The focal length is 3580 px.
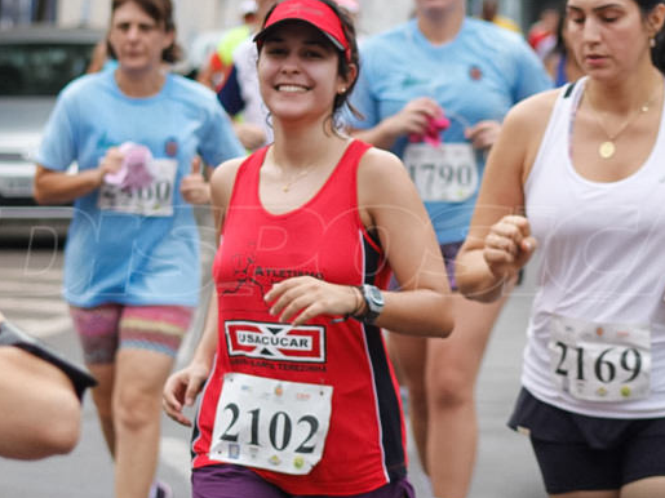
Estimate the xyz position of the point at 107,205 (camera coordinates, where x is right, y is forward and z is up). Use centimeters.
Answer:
(-77, 1226, 15)

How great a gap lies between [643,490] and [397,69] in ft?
15.6

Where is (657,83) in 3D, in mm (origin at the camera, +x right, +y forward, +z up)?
(770, 8477, 393)

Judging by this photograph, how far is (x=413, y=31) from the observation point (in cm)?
1271

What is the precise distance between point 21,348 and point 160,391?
755 cm

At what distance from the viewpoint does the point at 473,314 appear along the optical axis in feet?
39.6

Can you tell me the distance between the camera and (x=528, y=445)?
17.0 m

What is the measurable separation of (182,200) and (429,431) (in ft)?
4.77

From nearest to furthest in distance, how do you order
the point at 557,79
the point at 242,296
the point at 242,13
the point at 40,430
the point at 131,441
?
the point at 40,430, the point at 242,296, the point at 131,441, the point at 557,79, the point at 242,13

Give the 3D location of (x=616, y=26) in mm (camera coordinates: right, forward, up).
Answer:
(659, 8304, 516)

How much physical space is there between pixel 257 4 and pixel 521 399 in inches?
346

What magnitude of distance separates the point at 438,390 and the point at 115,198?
1.29 metres

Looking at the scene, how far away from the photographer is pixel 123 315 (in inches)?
472

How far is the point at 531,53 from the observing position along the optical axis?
42.1 feet

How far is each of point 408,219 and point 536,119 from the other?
969 millimetres

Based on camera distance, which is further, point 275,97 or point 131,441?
point 131,441

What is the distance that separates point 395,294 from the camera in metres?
7.51

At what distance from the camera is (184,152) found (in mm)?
12311

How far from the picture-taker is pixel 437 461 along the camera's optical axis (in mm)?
11923

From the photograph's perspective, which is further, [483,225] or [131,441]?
[131,441]

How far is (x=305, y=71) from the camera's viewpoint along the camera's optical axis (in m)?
7.76

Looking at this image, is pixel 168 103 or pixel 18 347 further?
pixel 168 103

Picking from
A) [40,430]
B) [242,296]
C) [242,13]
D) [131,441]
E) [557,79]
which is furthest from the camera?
[242,13]
